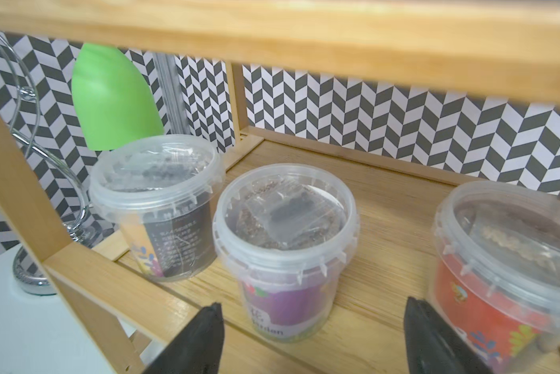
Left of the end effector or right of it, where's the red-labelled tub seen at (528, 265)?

right

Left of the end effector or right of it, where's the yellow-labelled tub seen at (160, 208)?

left

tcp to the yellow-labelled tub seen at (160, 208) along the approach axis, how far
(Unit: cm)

4.6 centimetres

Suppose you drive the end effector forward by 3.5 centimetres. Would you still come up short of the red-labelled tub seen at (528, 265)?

no

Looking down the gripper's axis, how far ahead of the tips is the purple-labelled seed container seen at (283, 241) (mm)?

28 millimetres

